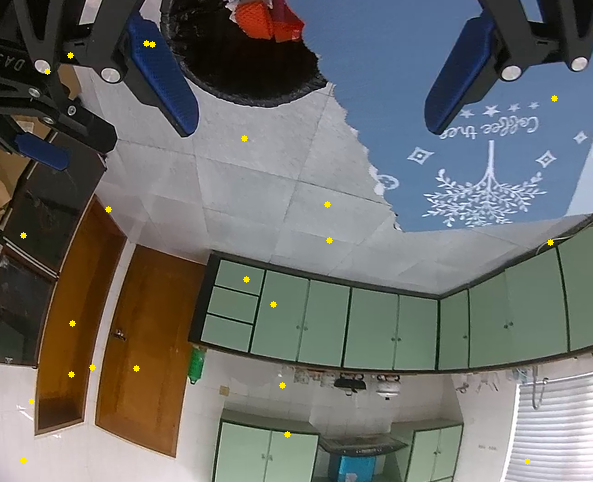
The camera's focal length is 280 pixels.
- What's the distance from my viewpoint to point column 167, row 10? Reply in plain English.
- 33.5 cm, roughly.
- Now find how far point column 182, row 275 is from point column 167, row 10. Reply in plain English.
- That's roughly 250.2 cm.
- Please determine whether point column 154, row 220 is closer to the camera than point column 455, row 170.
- No.
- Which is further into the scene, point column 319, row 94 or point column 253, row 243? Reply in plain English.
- Point column 253, row 243 is the farther one.
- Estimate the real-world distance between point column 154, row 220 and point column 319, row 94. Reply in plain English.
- It's about 161.9 cm.
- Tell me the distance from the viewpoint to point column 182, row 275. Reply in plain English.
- Close to 256.3 cm.
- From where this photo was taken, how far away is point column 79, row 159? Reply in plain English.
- Looks like 101.9 cm.
